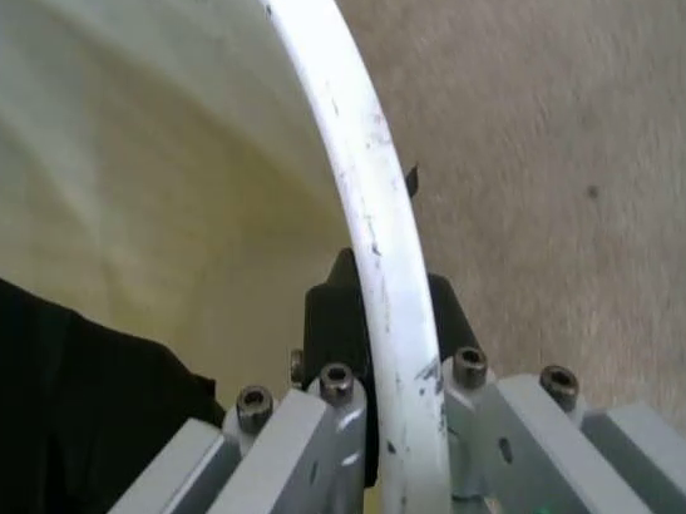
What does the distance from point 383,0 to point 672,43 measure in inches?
9.26

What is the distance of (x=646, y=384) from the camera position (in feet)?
1.088

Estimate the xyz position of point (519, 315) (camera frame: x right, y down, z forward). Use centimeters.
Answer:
(15.1, 3.8, 35.5)

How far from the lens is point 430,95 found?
37.9cm

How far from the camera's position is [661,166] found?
1.098 feet

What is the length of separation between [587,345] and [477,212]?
0.395ft

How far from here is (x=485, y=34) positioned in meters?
0.368

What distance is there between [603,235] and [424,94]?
0.571 ft

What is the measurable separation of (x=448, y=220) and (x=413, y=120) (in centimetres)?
7.6

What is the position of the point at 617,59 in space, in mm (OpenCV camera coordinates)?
(223, -120, 343)

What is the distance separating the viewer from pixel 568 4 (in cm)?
35.3

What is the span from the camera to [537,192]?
355 millimetres

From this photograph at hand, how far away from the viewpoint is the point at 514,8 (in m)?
0.362

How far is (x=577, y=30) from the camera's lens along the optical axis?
0.351m

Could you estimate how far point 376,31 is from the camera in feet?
1.282

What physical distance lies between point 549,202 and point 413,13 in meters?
0.177

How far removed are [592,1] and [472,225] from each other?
0.545 feet

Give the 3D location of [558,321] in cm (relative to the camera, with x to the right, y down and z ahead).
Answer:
(18.0, 4.1, 34.8)
